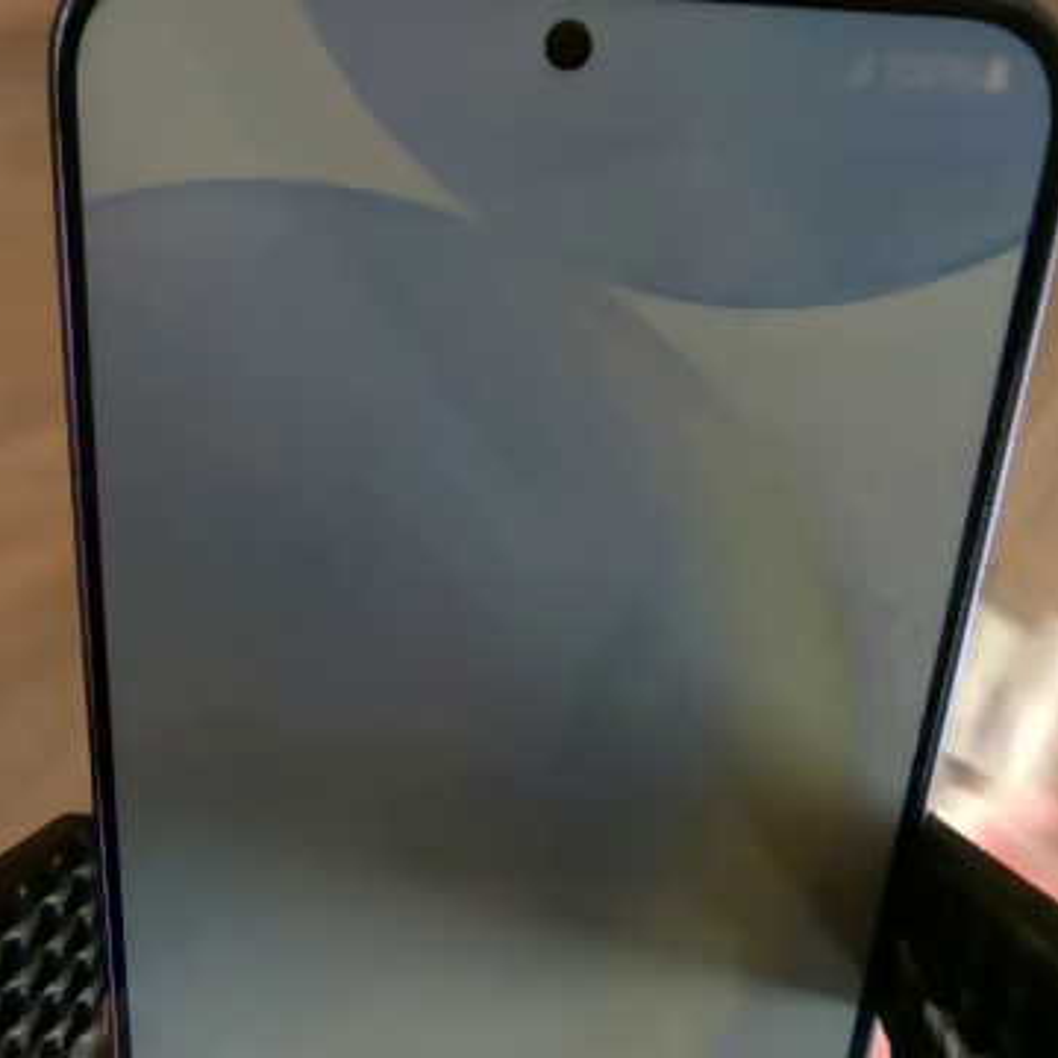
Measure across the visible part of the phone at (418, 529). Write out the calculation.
Actual size ≈ 7.4 cm
Opposite edges: (80, 529), (985, 529)
Apparent size = 985 - 80 = 905 px
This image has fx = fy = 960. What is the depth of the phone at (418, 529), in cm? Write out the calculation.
Depth = focal length · actual size / apparent size = 960 · 7.4 / 905 = 7.8 cm
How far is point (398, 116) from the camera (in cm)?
6.9
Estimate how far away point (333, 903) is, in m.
0.09
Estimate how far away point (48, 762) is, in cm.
34.5
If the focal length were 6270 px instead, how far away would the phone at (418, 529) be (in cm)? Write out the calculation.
Depth = focal length · actual size / apparent size = 6270 · 7.4 / 905 = 51.3 cm
